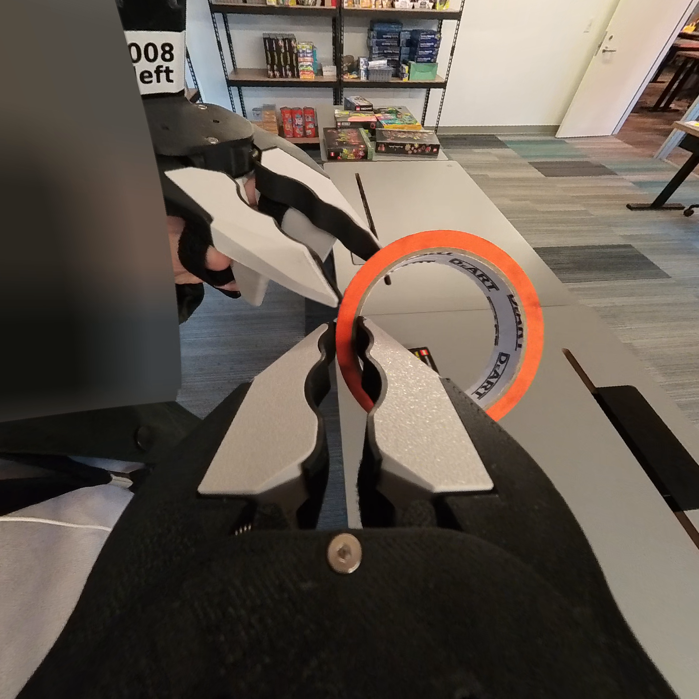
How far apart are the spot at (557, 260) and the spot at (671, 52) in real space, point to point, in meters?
Estimated: 4.923 m.
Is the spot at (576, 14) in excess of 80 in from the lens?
Yes.
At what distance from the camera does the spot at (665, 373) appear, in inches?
The spot at (665, 373) sits about 65.3 in away.
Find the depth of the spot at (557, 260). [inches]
Maybe 91.8 in.
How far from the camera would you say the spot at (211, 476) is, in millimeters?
That's 67 mm.
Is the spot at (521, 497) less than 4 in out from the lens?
Yes.
